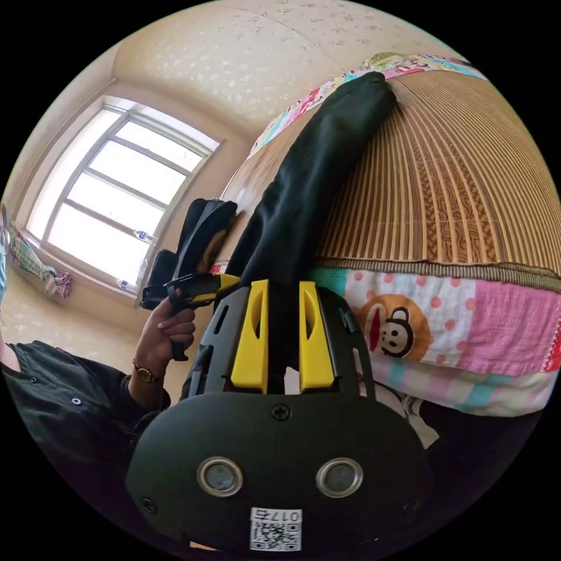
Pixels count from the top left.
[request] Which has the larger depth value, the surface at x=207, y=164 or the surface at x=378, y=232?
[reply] surface at x=207, y=164
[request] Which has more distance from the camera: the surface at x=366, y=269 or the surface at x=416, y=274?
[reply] surface at x=366, y=269
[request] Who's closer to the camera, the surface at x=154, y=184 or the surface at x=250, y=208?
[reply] surface at x=250, y=208
